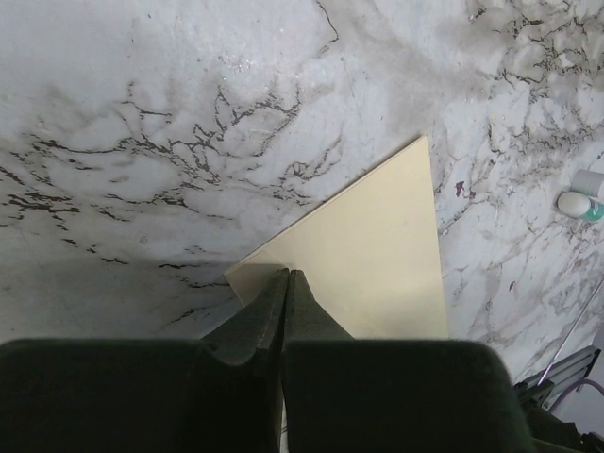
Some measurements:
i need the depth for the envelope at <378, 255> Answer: 7.2 inches
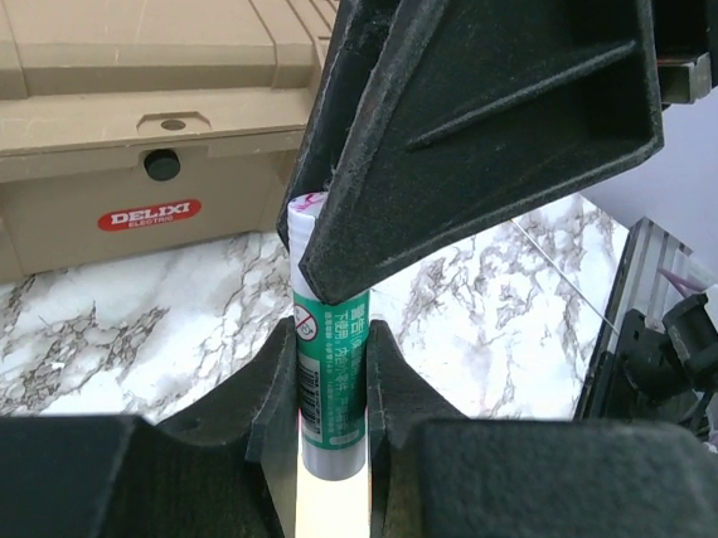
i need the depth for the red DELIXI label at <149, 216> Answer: 15.3 inches
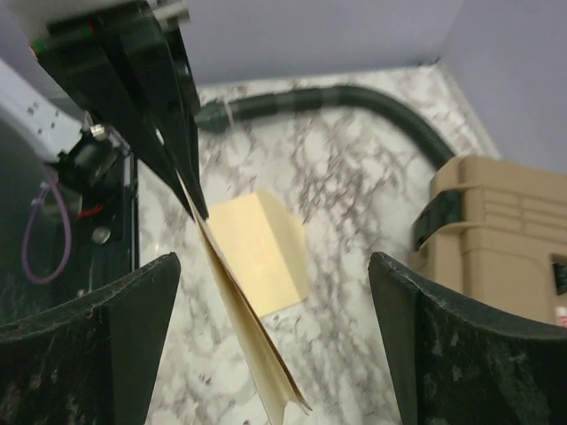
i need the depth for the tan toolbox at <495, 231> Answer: 15.8 inches
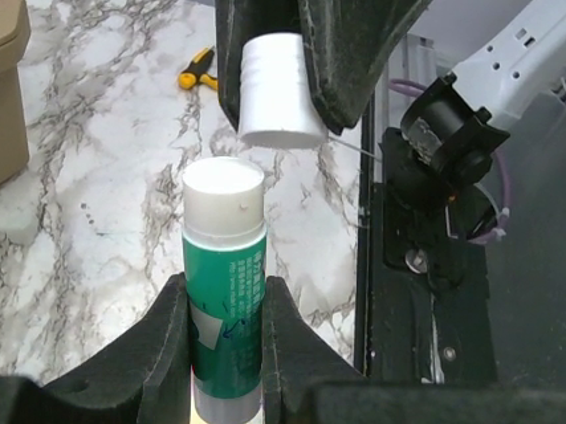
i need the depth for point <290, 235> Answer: 20.8 inches
